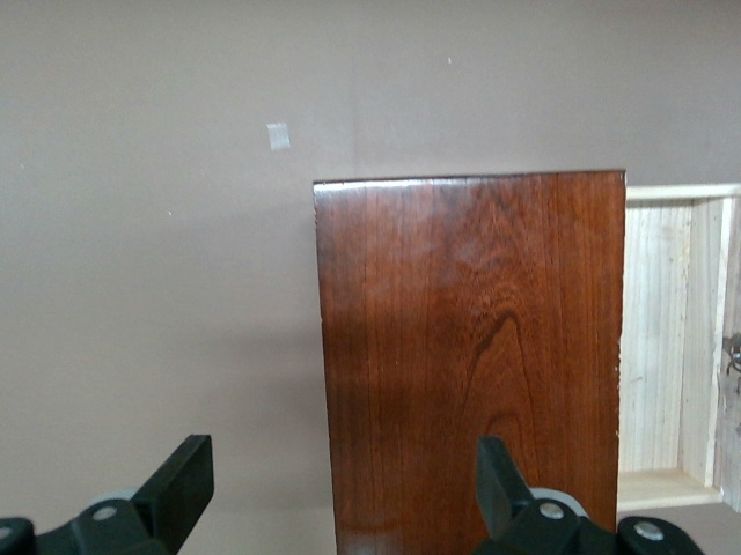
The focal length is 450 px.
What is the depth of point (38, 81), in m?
0.53
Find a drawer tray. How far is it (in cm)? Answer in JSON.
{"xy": [660, 335], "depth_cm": 48.1}
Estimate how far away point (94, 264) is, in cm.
56.1
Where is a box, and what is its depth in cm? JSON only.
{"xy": [468, 348], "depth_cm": 37.9}
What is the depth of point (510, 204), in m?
0.37
